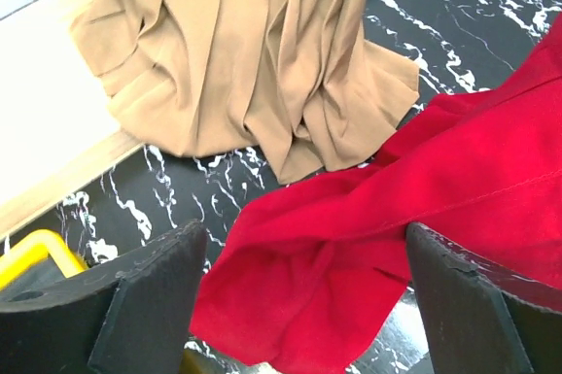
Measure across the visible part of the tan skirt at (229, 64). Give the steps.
Physical span ≈ 42.0 cm
Edge pixels: (88, 64), (415, 64)
Span in pixels = 415 - 88 = 327 px
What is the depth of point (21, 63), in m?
0.51
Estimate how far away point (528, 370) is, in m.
0.07
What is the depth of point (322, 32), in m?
0.36
